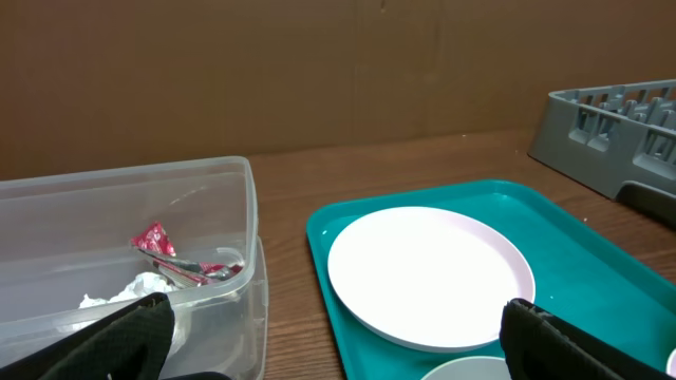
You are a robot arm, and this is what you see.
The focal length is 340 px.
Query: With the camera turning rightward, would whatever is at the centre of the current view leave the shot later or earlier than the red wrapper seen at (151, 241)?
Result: Later
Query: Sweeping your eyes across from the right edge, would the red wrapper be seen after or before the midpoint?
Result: After
